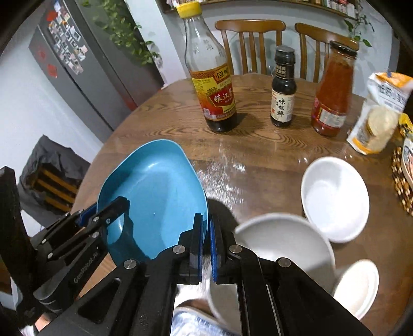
what is distance between the small bottle at pixel (283, 87) and the bowls at pixel (336, 199)
~19.0 cm.
The bowls at pixel (336, 199) vs point (176, 70): is the first one nearer the camera? Write 1 for yes and 0 for no.
1
So how far away from us is the small bottle at pixel (283, 87) in this picture?
~20.1 cm.
quick check: point (246, 216) or point (133, 143) closer to cam?
Point (246, 216).
I want to know how far point (250, 239) is from the camera.
~16.3 cm.
